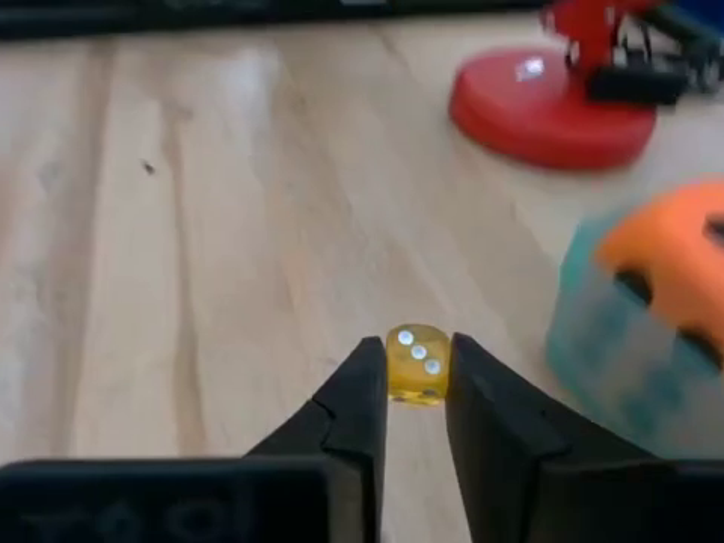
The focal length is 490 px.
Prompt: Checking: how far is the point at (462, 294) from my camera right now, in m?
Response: The camera is 0.243 metres from the point at (462, 294).

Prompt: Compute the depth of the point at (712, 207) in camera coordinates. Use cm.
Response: Depth: 16.8 centimetres.

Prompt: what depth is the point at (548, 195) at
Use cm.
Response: About 30.3 centimetres from the camera.

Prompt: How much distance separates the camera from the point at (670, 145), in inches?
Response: Close to 13.9 inches.

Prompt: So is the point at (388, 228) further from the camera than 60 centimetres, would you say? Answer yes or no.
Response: no

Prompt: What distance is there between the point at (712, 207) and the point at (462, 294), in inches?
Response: 4.3 inches

